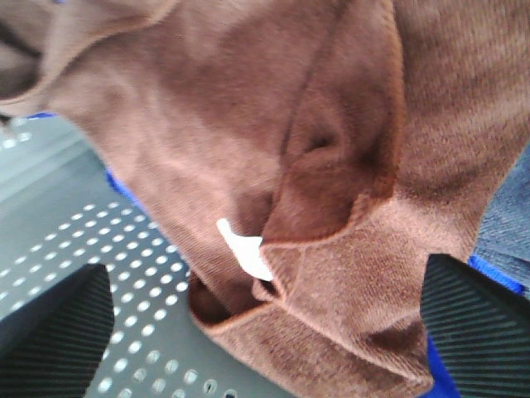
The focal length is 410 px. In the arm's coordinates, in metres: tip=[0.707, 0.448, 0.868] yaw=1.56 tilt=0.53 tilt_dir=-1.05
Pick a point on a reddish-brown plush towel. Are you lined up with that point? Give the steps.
Reddish-brown plush towel: pixel (273, 149)
Spot straight below the gripper: (294, 237)
Gap right in the picture ≈ -0.024 m
Gap up in the picture ≈ 0.010 m
Picture right, in the arm's axes = (cos(yaw), sin(yaw)) = (cos(1.56), sin(1.56)) = (0.011, 1.000)
Picture up, in the arm's axes = (-sin(yaw), cos(yaw)) = (-1.000, 0.011)
Move = gap right * picture right + gap up * picture up = -0.024 * (0.011, 1.000) + 0.010 * (-1.000, 0.011) = (-0.010, -0.024) m
New position = tip + move = (0.707, 0.448) + (-0.010, -0.024) = (0.697, 0.424) m
Distance to move = sqrt((-0.010)^2 + (-0.024)^2) = 0.026 m
Lined up (within 0.02 m)? 0.026 >= 0.02, so no
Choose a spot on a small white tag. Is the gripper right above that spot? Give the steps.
Small white tag: pixel (244, 249)
Spot straight below the gripper: (294, 237)
Gap right in the picture ≈ -0.024 m
Gap up in the picture ≈ -0.024 m
Picture right, in the arm's axes = (cos(yaw), sin(yaw)) = (cos(1.56), sin(1.56)) = (0.011, 1.000)
Picture up, in the arm's axes = (-sin(yaw), cos(yaw)) = (-1.000, 0.011)
Move = gap right * picture right + gap up * picture up = -0.024 * (0.011, 1.000) + (-0.024) * (-1.000, 0.011) = (0.024, -0.024) m
New position = tip + move = (0.707, 0.448) + (0.024, -0.024) = (0.731, 0.424) m
Distance to move = sqrt(0.024^2 + (-0.024)^2) = 0.034 m
Lined up (within 0.02 m)? 0.034 >= 0.02, so no
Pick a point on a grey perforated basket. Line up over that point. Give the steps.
Grey perforated basket: pixel (146, 284)
Spot straight below the gripper: (294, 237)
Gap right in the picture ≈ -0.087 m
Gap up in the picture ≈ -0.085 m
Picture right, in the arm's axes = (cos(yaw), sin(yaw)) = (cos(1.56), sin(1.56)) = (0.011, 1.000)
Picture up, in the arm's axes = (-sin(yaw), cos(yaw)) = (-1.000, 0.011)
Move = gap right * picture right + gap up * picture up = -0.087 * (0.011, 1.000) + (-0.085) * (-1.000, 0.011) = (0.084, -0.088) m
New position = tip + move = (0.707, 0.448) + (0.084, -0.088) = (0.791, 0.360) m
Distance to move = sqrt(0.084^2 + (-0.088)^2) = 0.122 m
Lined up before moving (within 0.02 m)? 0.122 >= 0.02, so no
